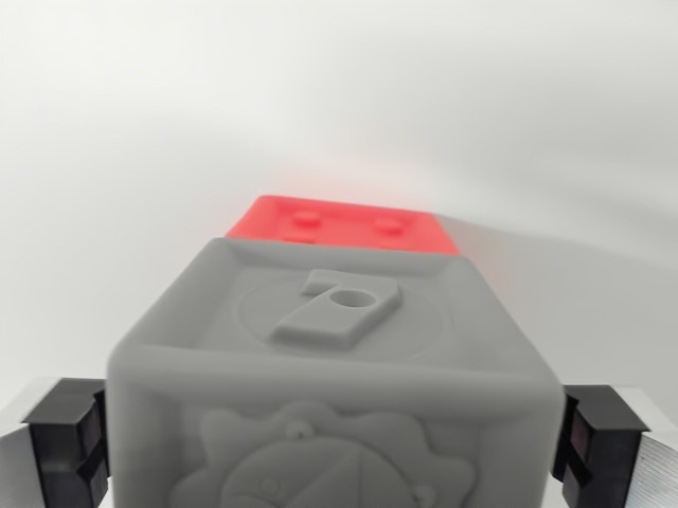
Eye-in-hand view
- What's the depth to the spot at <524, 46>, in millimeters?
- Estimated at 148 mm.
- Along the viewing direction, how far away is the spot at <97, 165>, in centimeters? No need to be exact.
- 16 cm from the camera.
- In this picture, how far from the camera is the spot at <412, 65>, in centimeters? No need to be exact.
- The depth is 15 cm.
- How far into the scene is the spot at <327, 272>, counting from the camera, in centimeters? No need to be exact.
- It's about 10 cm away.
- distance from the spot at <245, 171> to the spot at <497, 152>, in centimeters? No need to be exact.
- About 7 cm.
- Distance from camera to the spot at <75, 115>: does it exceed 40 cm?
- Nope
